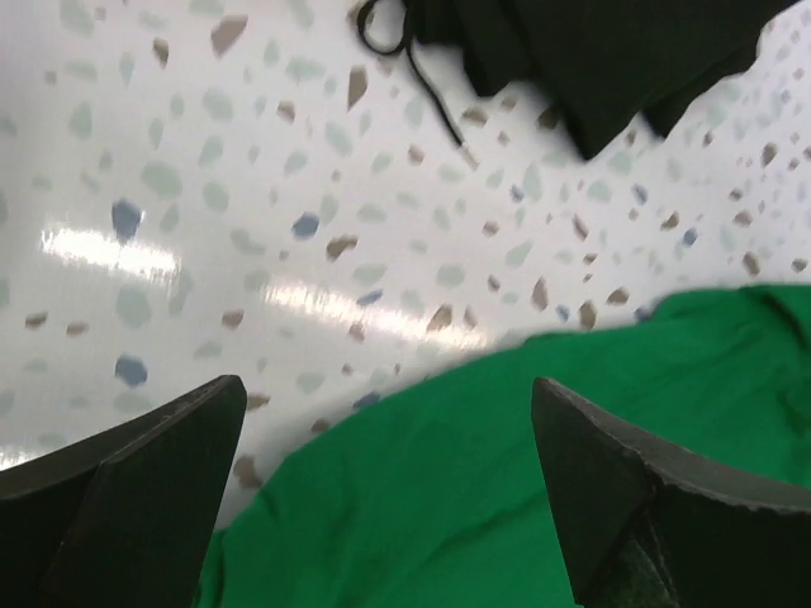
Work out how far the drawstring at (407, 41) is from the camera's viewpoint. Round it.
12 inches or so.

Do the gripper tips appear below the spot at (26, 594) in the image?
No.

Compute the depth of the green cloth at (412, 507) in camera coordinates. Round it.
Somewhere near 11 inches.

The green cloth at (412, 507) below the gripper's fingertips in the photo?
Yes.

